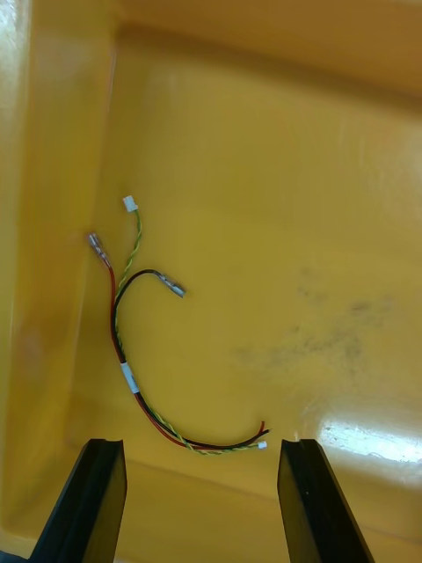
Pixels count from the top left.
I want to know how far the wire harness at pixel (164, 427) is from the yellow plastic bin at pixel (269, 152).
approximately 186 millimeters
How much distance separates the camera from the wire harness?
approximately 236 millimeters
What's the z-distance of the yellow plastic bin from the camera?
approximately 180 millimeters
